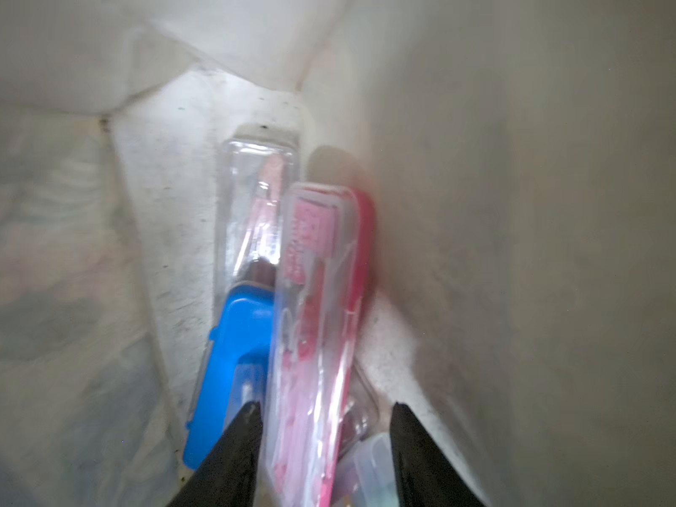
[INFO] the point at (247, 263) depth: 170 millimeters
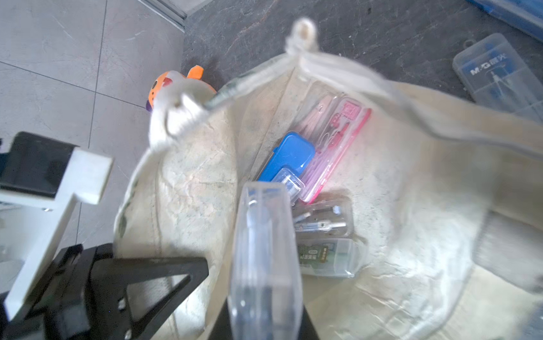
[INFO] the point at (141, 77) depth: 595 millimeters
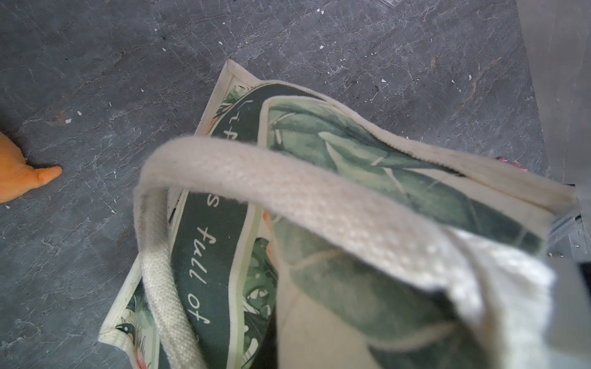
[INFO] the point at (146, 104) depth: 266 millimeters
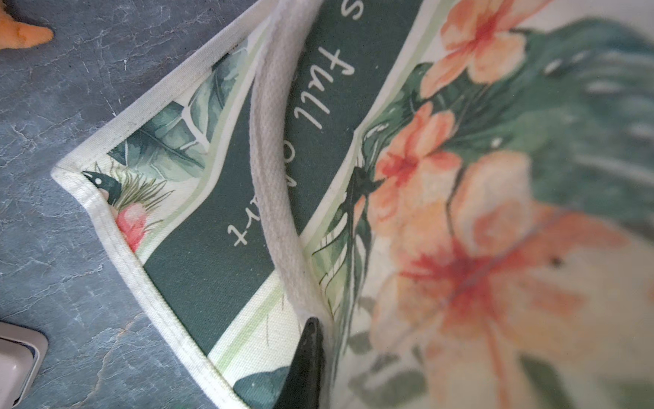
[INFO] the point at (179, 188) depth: 194 millimeters
